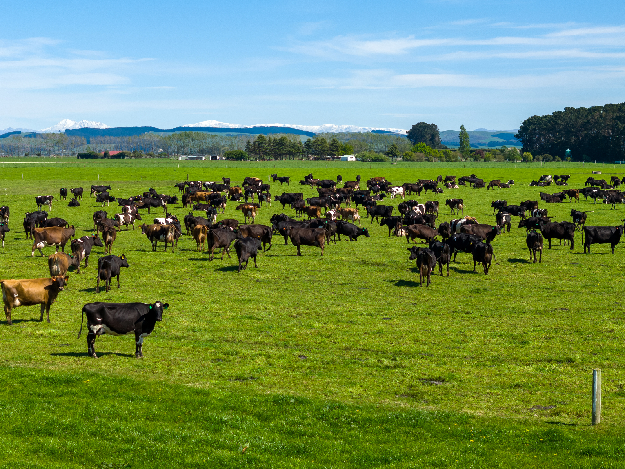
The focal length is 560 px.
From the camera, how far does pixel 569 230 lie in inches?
1328

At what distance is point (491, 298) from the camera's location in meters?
22.8

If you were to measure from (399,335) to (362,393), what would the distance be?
15.5ft

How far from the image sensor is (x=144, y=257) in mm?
30718

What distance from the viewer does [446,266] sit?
93.0 feet

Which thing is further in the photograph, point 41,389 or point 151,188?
point 151,188

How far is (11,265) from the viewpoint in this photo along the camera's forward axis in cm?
2753

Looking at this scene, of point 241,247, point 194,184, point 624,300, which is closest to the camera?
point 624,300

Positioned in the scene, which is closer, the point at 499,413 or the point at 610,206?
the point at 499,413

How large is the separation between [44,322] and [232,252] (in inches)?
604

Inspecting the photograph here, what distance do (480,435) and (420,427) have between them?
3.84 ft

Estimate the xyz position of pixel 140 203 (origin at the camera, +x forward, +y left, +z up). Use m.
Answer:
(51.90, 16.01, 2.87)

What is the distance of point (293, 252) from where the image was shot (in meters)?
33.4

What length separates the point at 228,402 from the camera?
41.0 ft

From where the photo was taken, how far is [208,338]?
17.5 meters

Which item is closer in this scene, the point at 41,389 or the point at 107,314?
the point at 41,389

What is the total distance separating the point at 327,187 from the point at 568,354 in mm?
57523

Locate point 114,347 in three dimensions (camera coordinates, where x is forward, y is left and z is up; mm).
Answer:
(16687, 5921, -3372)

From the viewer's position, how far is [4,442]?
33.5 ft

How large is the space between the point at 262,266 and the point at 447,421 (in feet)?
59.5

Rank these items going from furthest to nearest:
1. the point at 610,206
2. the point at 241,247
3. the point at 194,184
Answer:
the point at 194,184, the point at 610,206, the point at 241,247

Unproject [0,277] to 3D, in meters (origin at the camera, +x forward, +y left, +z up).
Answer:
(24.94, 13.92, -1.93)

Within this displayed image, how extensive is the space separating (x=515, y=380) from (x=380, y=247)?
2074 cm
